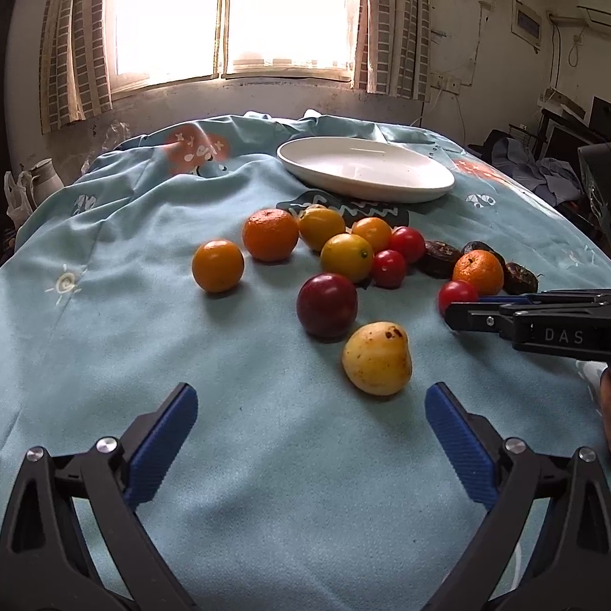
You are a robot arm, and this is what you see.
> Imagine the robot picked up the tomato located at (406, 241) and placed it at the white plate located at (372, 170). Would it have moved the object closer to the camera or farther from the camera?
Farther.
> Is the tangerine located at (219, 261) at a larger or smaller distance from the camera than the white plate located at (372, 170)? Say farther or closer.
Closer.
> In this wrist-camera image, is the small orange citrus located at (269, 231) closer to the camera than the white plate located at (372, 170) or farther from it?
Closer.
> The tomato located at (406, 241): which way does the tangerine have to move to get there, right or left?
Right.
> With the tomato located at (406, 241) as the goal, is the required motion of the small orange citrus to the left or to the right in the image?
Right.
